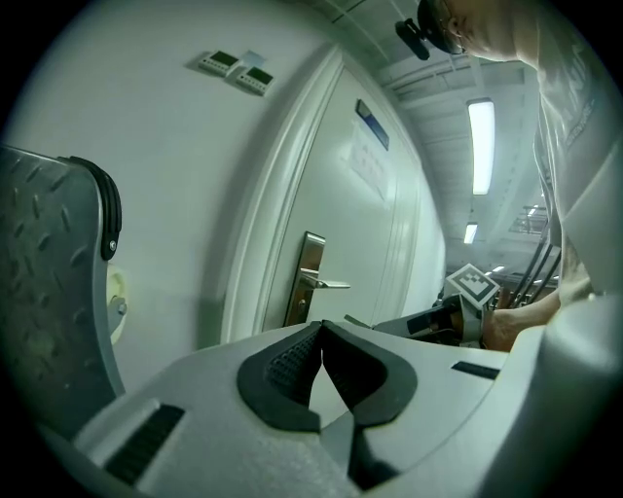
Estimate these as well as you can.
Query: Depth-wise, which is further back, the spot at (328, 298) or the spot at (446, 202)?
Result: The spot at (446, 202).
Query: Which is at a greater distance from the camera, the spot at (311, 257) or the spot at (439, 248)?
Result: The spot at (439, 248).
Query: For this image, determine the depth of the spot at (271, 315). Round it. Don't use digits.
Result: Thirty-five centimetres.
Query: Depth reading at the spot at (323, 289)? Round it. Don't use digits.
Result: Forty-six centimetres.
